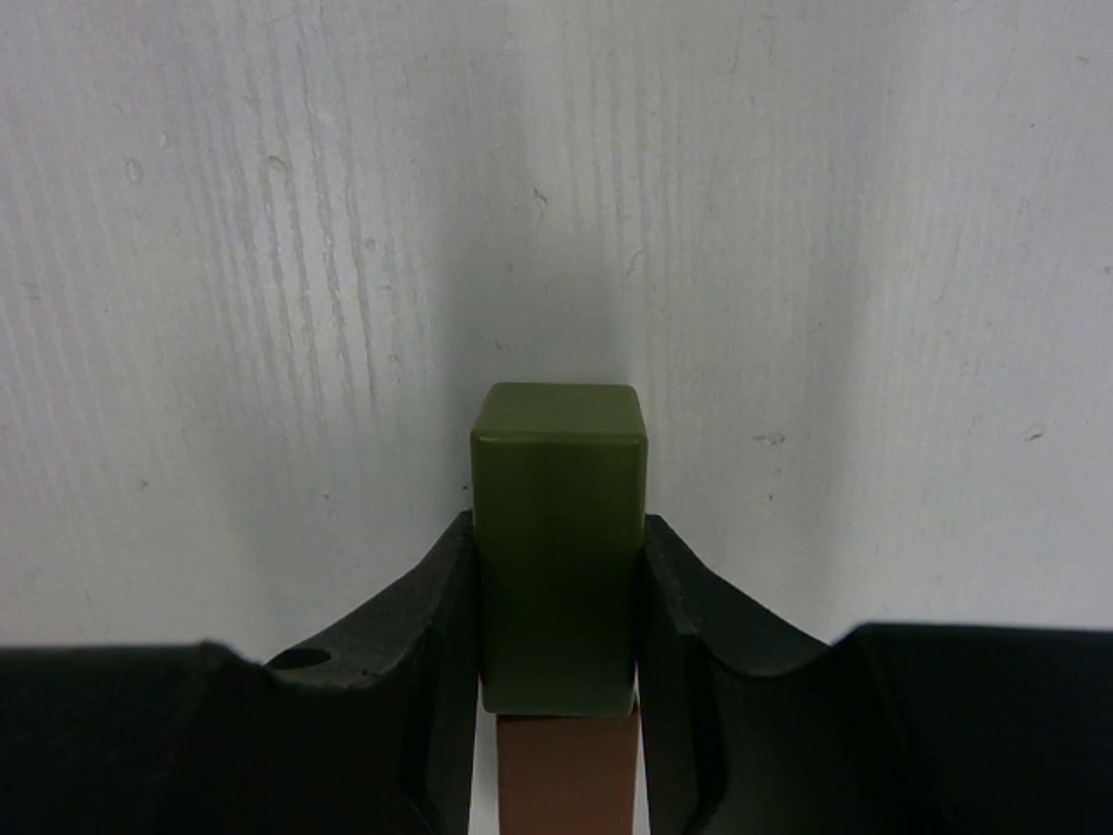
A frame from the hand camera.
Operator: Rotate this image 180 degrees: would the brown bar then appear higher than the small olive-green wooden block near column 559, row 451?
Robot: Yes.
Operator: In OpenGL-style texture coordinates with v = 0 at the bottom of the image, which has the greater v, the brown bar or the small olive-green wooden block near column 559, row 451?
Robot: The small olive-green wooden block.
